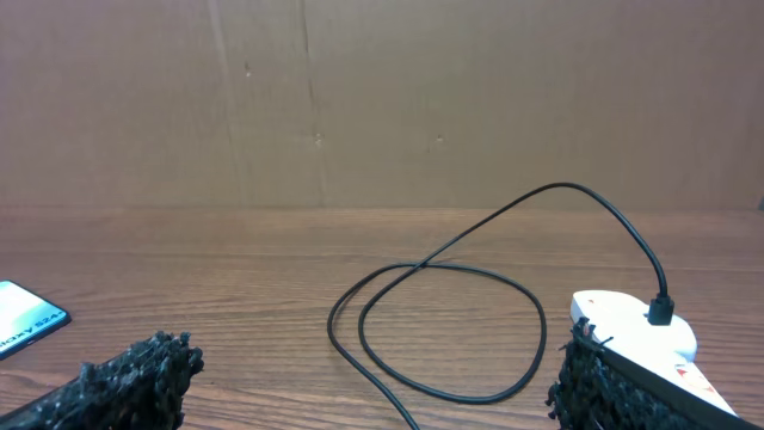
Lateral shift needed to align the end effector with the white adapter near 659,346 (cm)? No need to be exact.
right: 19 centimeters
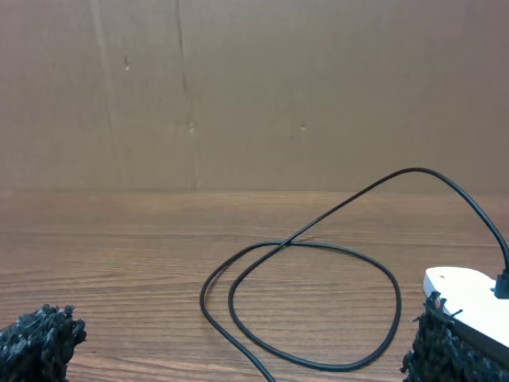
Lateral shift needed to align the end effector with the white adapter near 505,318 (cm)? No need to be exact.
right: 19 centimeters
